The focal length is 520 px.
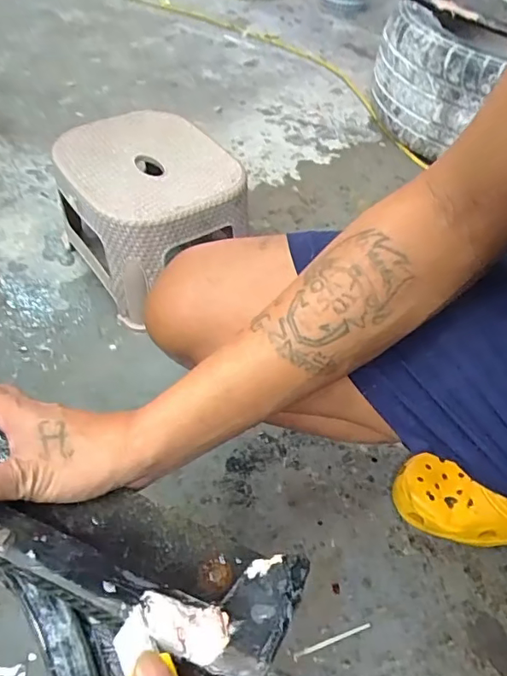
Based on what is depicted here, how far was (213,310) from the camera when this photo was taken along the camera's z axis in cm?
38.6

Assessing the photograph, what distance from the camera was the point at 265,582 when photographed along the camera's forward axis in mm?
274

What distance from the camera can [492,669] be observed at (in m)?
0.508

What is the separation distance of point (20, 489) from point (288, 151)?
985 millimetres

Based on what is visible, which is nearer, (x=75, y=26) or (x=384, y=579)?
(x=384, y=579)

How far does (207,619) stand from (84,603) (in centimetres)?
6.3

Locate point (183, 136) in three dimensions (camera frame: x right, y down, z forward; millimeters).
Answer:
(-102, -296, 763)

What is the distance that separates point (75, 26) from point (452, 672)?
1.553 m

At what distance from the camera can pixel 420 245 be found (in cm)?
30.4

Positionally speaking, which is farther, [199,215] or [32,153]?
[32,153]

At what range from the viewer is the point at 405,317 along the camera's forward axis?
318 mm

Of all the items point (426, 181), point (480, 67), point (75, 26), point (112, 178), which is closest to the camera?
point (426, 181)

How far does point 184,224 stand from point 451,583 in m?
0.519

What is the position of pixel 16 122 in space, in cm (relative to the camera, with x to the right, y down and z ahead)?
(-50.3, -45.8, 110.3)

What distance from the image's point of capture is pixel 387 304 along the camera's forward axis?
310 mm

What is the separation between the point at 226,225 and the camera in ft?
2.351

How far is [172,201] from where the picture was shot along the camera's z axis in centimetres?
66.9

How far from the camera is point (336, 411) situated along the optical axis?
15.52 inches

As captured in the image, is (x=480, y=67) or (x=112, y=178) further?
(x=480, y=67)

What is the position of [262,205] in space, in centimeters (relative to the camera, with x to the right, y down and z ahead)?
(1.7, -24.9, 97.5)

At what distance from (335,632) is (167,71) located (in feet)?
4.327

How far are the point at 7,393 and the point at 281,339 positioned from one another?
7.38 inches

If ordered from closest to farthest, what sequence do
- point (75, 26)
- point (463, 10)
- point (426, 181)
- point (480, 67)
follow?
point (426, 181), point (480, 67), point (463, 10), point (75, 26)
